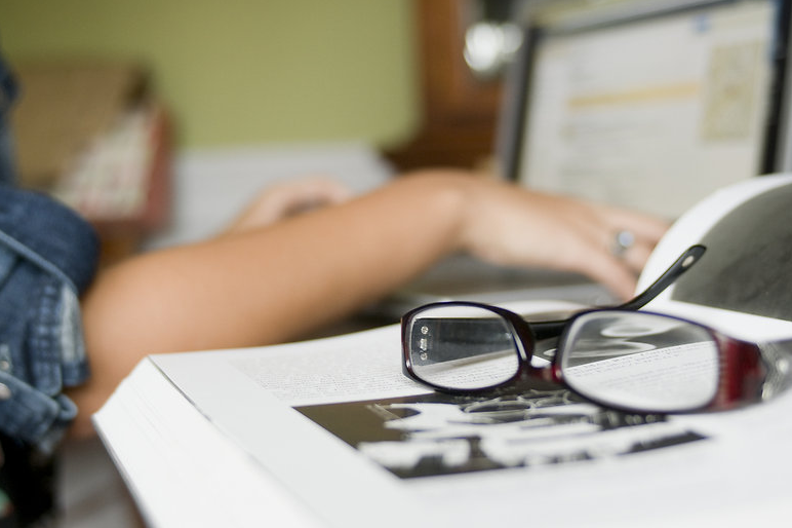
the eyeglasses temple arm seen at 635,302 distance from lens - 33.2 centimetres
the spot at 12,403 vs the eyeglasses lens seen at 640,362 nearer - the eyeglasses lens seen at 640,362
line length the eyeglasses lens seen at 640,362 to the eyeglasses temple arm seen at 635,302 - 5.1 centimetres
